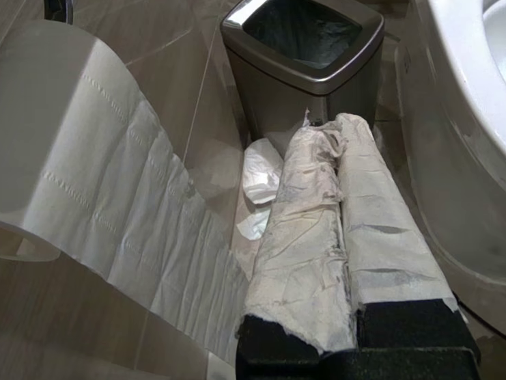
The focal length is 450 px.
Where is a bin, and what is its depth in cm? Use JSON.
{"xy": [302, 35], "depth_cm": 76.5}
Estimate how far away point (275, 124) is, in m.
0.769
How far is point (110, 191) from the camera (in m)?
0.230
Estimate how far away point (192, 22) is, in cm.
60.7
